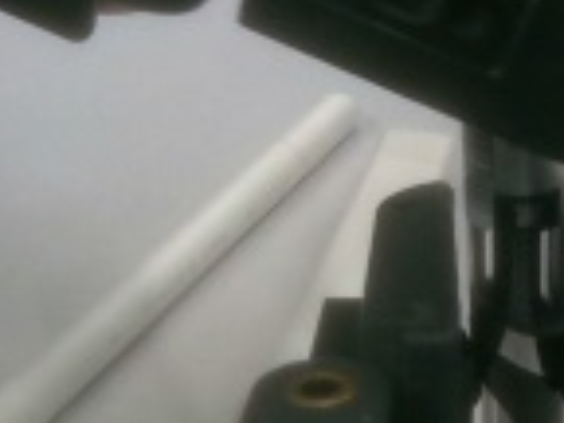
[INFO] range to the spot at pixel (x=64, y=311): 9 inches.
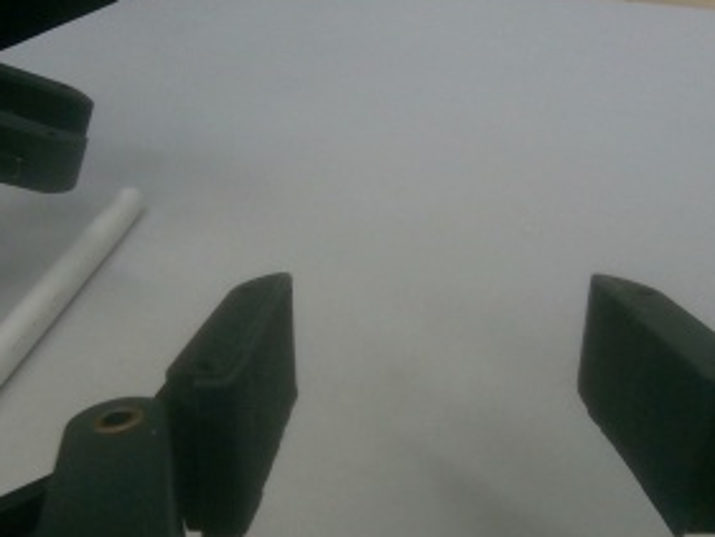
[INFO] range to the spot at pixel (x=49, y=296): 8 inches.
